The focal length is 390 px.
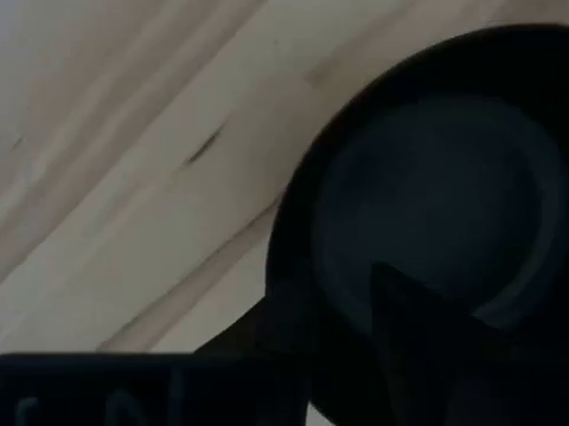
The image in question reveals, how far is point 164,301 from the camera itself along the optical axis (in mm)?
188

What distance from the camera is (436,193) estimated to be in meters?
0.166

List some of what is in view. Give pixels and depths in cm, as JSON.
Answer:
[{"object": "black bowl", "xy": [453, 213], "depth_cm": 16.9}]

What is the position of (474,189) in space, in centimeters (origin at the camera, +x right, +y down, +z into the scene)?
(8.5, -1.0, 16.5)

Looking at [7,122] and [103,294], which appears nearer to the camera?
[7,122]

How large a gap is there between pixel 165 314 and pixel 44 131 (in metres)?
0.095

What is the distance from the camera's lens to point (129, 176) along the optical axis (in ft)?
0.559

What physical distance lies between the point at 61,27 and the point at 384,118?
5.11 inches

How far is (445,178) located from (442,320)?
110 millimetres

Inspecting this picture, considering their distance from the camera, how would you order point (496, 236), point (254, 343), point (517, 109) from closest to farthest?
point (254, 343), point (517, 109), point (496, 236)

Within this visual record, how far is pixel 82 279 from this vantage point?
18.4 centimetres

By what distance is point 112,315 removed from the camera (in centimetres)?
19.0

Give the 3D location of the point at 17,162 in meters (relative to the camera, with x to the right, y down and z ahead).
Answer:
(-0.111, -0.021, 0.168)

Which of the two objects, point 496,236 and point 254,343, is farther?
point 496,236

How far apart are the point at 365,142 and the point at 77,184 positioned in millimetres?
124

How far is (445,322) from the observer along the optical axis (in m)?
0.067

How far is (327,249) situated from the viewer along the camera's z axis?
6.77 inches

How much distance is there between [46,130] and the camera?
164 mm
